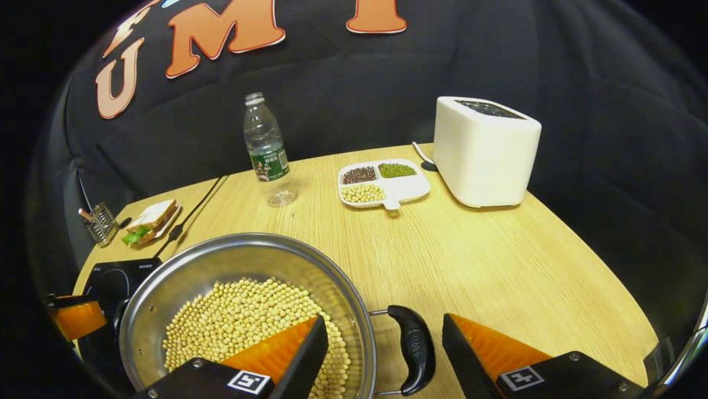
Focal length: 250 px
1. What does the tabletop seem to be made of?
It seems to be made of light wood or a wood-look laminate.
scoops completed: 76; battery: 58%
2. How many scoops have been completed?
76 scoops have been completed.
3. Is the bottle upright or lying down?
The bottle is standing upright.
4. Of the pot at (236, 241) and the point at (433, 57), which sits deeper in the scene?
The point at (433, 57), it's more distant.
5. Let me check the distance from the point at (293, 76) to the pot at (236, 241).
About 47.8 centimetres apart.
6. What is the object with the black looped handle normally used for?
Cooking food.
7. Ranking the point at (539, 322) and the point at (527, 129) by distance from the camera, which comes out farther?
That would be the point at (527, 129).
